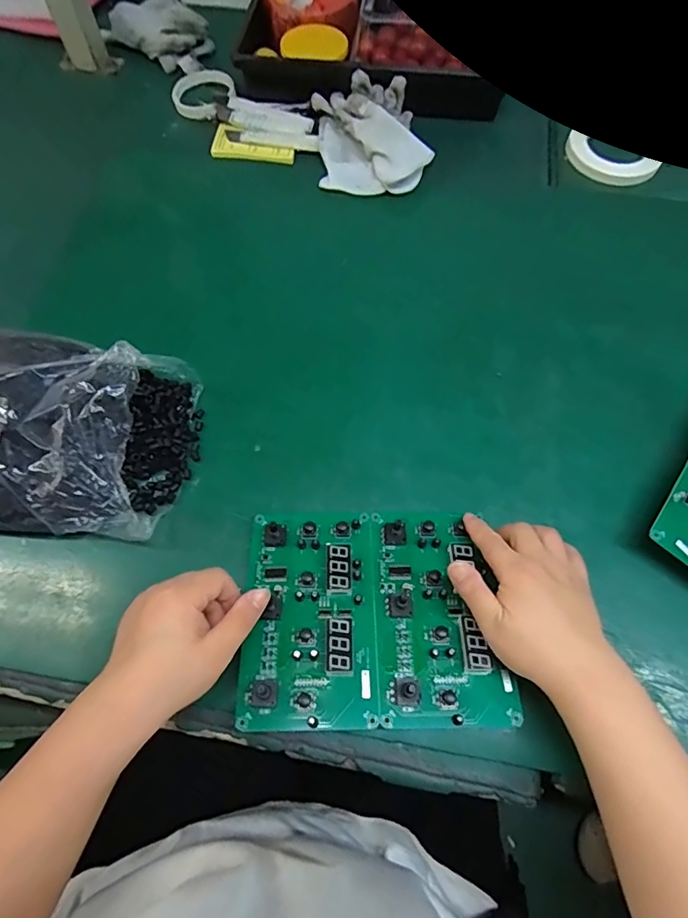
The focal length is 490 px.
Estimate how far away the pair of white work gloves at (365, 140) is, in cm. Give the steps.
Opposite edges: (360, 69), (360, 196)
Physical size ≈ 16.0 cm
Apparent size = 196 - 69 = 127 px
Depth = focal length * physical size / apparent size = 490 * 16.0 / 127 = 61.7 cm
